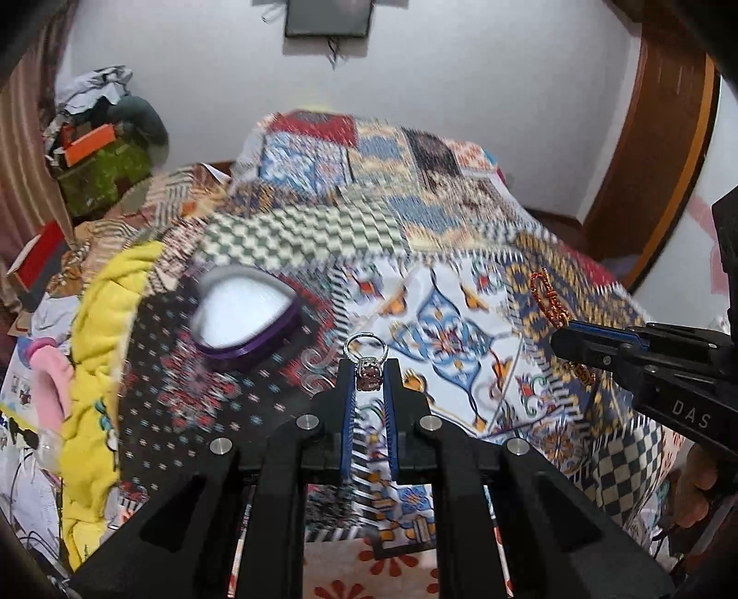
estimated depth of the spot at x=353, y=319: 26.7 cm
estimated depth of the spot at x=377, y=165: 62.8 cm
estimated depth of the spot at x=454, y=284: 29.6 cm
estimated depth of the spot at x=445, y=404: 21.3 cm
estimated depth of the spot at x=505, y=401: 21.7 cm
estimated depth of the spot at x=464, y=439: 7.0 cm
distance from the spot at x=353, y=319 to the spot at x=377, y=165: 49.5 cm
